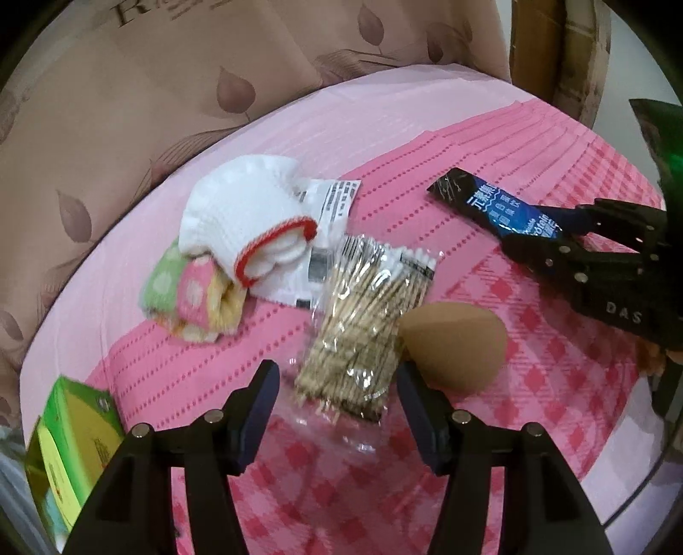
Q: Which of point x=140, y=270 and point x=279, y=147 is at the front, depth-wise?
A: Point x=140, y=270.
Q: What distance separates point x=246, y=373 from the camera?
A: Around 14.5 cm.
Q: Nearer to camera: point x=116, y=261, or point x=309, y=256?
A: Point x=309, y=256.
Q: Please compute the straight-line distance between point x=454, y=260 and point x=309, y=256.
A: Around 9.2 cm.
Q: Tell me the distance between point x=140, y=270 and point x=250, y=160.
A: Around 16.6 cm.
